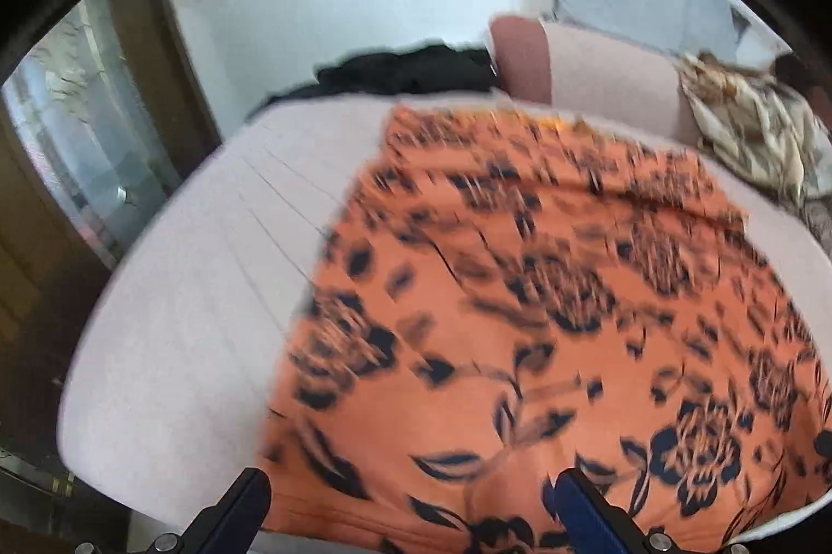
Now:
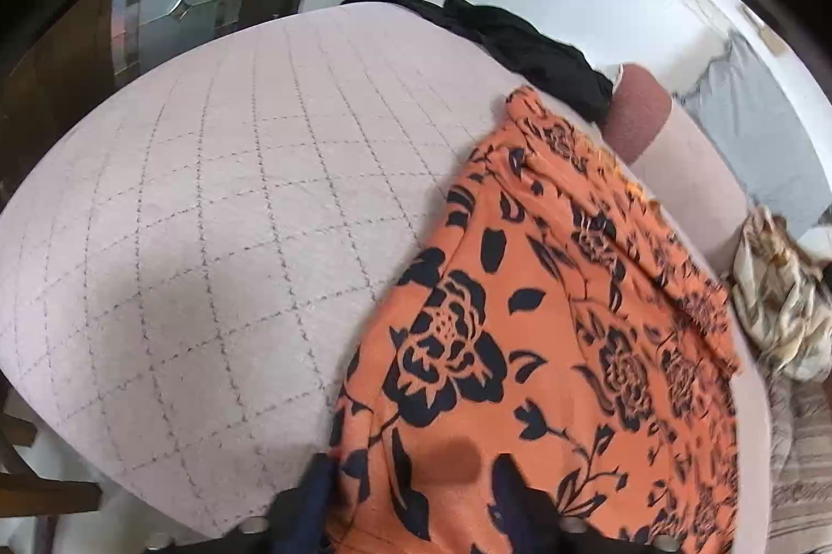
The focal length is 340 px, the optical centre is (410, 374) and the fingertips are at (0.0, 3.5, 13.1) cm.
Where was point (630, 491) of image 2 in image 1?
[615, 396]
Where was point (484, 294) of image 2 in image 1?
[356, 294]
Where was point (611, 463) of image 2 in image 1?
[562, 376]
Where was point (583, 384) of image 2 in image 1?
[483, 319]
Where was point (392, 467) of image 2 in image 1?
[315, 447]
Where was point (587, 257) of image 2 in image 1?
[482, 210]
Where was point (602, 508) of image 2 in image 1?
[574, 428]
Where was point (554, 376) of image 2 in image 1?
[448, 326]
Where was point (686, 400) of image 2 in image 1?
[678, 275]
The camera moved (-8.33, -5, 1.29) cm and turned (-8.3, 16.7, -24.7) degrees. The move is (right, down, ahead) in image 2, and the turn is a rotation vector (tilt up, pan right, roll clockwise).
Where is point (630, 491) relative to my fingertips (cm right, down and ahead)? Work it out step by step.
Match in image 1: (615, 396)
Lens distortion: too large to triangulate
Depth ≈ 16.5 cm
Right of the camera ≈ 13.3 cm
Down from the camera ≈ 7.1 cm
From the fingertips = (right, down, depth) - fingertips = (13.3, 7.1, 16.5) - (0.0, 3.5, 13.1) = (13.3, 3.6, 3.4) cm
Between the fingers? no
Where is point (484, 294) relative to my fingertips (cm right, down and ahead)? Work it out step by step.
Match in image 1: (356, 294)
Lens distortion: small
With the camera's turn undone = (356, 294) rotated by (8.3, -16.7, 24.7) degrees = (301, 192)
Shift in x = 301 - 484 = -183 px
Pixels from centre = 301 - 410 = -109 px
Depth = (focal length × move right - pixels from centre × move ahead) / shift = (340 × (-8.33) - (-109) × 1.29) / (-183) = (-2832.2 - (-140.61)) / (-183) = -2691.59 / (-183) = 14.7 cm
Right of the camera ≈ 3.3 cm
Down from the camera ≈ -3.6 cm
From the fingertips = (right, down, depth) - fingertips = (3.3, -3.6, 14.7) - (0.0, 3.5, 13.1) = (3.3, -7.1, 1.6) cm
Between the fingers? no
